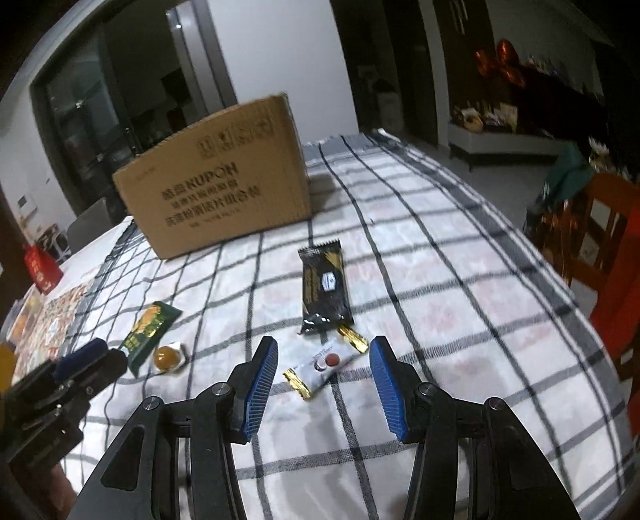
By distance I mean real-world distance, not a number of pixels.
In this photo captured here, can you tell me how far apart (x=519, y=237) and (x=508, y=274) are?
0.059 metres

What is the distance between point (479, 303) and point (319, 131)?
1.308 meters

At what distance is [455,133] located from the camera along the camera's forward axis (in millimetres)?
1749

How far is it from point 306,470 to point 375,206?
0.273 meters

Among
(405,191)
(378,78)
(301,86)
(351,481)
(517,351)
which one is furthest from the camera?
(378,78)

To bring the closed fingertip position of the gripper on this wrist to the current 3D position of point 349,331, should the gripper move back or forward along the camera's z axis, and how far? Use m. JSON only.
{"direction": "forward", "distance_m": 0.041}

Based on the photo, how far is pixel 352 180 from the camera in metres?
0.349

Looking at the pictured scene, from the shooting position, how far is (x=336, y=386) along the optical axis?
0.149 meters

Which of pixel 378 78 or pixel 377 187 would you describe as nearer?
pixel 377 187

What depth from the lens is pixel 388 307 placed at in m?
0.184

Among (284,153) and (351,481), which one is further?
(284,153)

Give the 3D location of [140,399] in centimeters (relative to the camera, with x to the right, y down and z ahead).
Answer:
(-17.0, 11.5, 16.0)

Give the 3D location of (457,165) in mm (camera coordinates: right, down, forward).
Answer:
(1244, -1027, 1891)

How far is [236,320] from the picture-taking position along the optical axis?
8.11 inches

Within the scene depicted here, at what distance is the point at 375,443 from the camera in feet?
0.385

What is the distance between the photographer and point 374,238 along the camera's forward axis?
24.3 cm

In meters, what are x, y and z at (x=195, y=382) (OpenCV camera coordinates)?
(-0.104, 0.087, 0.168)

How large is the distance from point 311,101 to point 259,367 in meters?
1.352

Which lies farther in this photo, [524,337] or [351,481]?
[524,337]

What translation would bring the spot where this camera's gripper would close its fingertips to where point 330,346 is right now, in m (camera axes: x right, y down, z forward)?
(0.003, 0.011, 0.032)

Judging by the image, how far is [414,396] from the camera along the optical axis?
7.3 centimetres

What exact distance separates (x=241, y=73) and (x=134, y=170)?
1.147 meters

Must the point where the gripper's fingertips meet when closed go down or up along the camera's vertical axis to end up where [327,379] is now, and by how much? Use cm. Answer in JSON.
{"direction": "down", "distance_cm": 3.3}

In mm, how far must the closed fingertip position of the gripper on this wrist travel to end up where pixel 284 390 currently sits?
56

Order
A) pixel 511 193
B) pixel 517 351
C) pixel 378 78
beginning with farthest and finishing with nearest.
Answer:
pixel 378 78
pixel 511 193
pixel 517 351

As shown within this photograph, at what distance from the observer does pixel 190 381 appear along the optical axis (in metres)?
0.170

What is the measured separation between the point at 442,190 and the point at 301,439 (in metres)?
0.313
